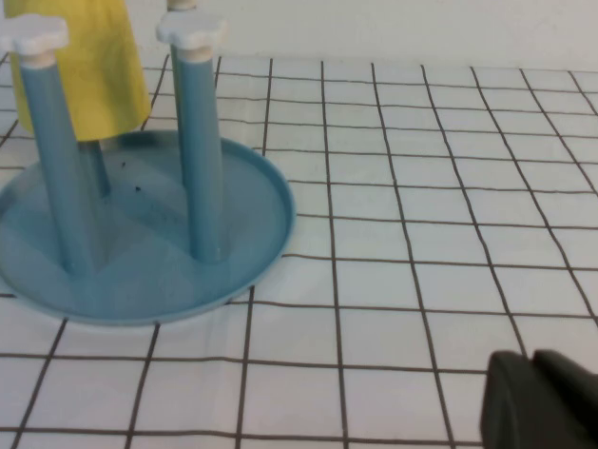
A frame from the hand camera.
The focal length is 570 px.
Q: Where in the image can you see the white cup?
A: This image doesn't seem to have a white cup in it.
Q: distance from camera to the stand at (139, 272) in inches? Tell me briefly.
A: 12.9 in or so.
